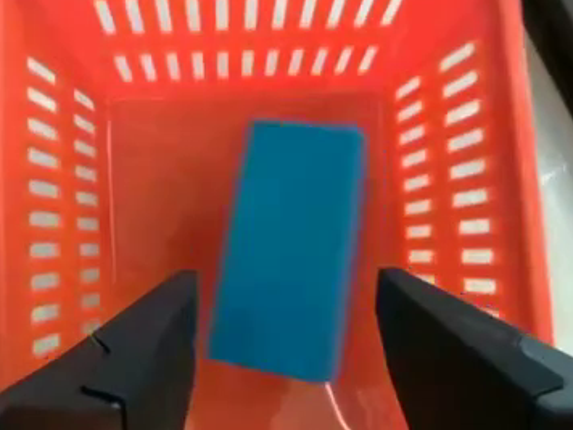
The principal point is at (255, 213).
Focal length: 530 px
Prompt: How would the fingertips need to move, in cm along the camera axes x right, y up, z backward, to reach the blue bar? Give x, y, z.
Response: (-0.2, 0.8, -2.1)

